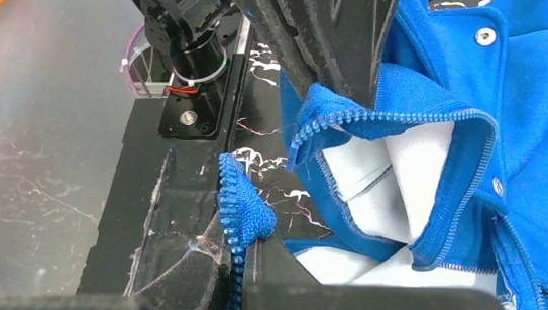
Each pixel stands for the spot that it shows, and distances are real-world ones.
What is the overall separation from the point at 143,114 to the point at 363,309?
0.514 m

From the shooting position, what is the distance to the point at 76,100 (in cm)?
54.7

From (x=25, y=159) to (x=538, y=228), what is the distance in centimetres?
52.4

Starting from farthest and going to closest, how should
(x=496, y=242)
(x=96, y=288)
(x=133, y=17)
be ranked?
(x=133, y=17)
(x=96, y=288)
(x=496, y=242)

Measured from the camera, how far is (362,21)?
147 millimetres

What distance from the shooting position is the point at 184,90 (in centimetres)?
51.4

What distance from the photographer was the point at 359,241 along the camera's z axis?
343mm

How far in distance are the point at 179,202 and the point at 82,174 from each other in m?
0.125

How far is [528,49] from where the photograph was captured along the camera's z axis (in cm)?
33.2

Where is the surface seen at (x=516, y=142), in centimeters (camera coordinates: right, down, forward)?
(17.7, -0.9, 32.2)

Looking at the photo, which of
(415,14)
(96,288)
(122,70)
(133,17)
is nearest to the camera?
(415,14)

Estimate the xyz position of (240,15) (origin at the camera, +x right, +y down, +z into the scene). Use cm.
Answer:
(-4.4, -18.1, 57.5)

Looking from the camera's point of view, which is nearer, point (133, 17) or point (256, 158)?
point (256, 158)

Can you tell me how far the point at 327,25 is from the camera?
0.136 meters

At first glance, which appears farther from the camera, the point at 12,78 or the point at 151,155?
the point at 12,78

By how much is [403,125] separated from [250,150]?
0.333 metres

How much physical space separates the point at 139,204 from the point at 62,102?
7.78 inches

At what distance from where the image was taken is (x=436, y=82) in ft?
0.596

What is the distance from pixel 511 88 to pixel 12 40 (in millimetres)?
640

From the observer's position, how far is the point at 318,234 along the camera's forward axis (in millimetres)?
410

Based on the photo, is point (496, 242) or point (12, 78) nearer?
point (496, 242)

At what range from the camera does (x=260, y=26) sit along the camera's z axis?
14.4 centimetres

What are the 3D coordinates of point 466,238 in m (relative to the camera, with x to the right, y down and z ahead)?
(0.144, 0.063, 0.326)
